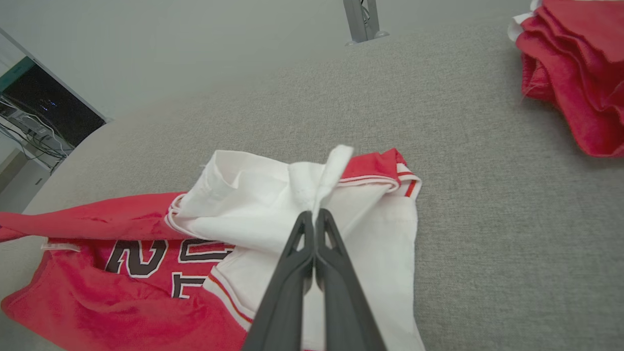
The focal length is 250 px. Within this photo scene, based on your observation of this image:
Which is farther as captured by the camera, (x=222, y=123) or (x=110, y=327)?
(x=222, y=123)

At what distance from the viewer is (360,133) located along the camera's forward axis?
229mm

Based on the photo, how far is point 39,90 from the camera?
50.34 inches

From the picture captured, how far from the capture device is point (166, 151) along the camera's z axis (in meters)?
0.344

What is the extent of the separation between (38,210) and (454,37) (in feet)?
2.274

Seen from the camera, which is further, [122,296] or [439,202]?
[122,296]

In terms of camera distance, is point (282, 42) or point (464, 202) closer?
point (464, 202)

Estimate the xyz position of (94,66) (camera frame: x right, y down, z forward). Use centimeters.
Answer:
(-70.3, -35.1, 80.6)

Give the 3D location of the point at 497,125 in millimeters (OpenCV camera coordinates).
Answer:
(137, -37, 188)

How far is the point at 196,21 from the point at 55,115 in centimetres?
129.1

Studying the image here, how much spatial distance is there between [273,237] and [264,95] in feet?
0.833

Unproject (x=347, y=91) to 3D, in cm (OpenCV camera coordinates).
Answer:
(3.8, -9.0, 27.9)

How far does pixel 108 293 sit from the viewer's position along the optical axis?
206mm

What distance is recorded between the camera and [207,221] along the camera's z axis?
0.149m

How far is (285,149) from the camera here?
25.1 cm

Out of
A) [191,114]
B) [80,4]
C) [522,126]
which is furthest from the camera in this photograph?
[80,4]

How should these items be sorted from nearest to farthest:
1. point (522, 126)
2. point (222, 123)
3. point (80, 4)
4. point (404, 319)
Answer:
point (404, 319), point (522, 126), point (222, 123), point (80, 4)

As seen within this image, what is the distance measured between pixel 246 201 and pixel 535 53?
0.735ft

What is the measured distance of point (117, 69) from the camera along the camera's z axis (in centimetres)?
80.4

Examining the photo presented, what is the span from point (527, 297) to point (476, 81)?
18.0 centimetres

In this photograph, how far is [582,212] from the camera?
136 millimetres

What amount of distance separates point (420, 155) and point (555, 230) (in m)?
0.091

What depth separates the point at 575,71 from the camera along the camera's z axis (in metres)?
0.156
